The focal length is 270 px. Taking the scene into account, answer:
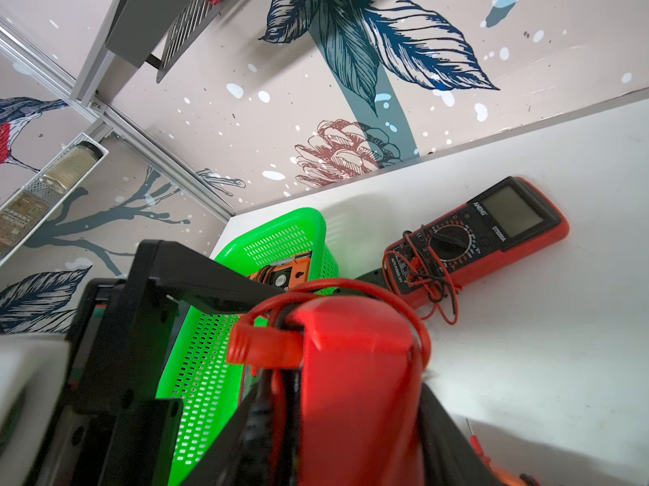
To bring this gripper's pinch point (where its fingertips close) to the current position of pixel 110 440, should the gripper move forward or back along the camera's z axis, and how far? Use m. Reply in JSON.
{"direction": "forward", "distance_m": 0.026}

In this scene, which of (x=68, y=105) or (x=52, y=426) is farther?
(x=68, y=105)

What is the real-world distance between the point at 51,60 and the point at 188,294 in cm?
79.7

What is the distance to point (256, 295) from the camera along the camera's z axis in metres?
0.146

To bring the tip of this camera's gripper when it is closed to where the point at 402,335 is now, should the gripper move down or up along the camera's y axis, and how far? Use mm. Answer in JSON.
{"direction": "up", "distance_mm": 23}

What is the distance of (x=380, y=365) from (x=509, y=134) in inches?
18.16

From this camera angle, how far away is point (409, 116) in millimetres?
471

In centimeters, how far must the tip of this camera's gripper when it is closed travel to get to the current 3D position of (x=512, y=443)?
22.5

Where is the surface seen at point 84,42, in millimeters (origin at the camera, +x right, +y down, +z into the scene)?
(-469, -366, 554)

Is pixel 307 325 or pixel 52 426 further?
pixel 52 426

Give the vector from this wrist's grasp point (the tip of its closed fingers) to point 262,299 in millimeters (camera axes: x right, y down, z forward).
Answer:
(-38, -22, 51)

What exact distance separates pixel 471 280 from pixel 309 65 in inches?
16.13

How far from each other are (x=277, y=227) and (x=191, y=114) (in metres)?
0.384

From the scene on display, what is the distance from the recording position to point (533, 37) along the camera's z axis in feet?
1.103

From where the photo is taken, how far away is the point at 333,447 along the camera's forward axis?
0.227ft

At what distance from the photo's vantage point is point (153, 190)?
767 millimetres

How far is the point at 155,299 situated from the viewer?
0.454ft

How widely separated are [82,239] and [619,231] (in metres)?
0.928

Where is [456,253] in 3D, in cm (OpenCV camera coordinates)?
(15.1, 1.1, 30.4)

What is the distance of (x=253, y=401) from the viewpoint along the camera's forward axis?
0.081 m

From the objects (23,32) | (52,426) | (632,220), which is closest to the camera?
(52,426)

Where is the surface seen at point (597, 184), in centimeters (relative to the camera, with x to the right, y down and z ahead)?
(29.8, -6.0, 28.1)

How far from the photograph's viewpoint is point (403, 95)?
0.449 m

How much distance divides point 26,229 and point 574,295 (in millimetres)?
809

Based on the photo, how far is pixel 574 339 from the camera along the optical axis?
0.755 ft

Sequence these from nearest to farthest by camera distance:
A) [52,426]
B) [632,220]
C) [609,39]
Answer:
1. [52,426]
2. [632,220]
3. [609,39]

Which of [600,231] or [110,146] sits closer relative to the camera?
[600,231]
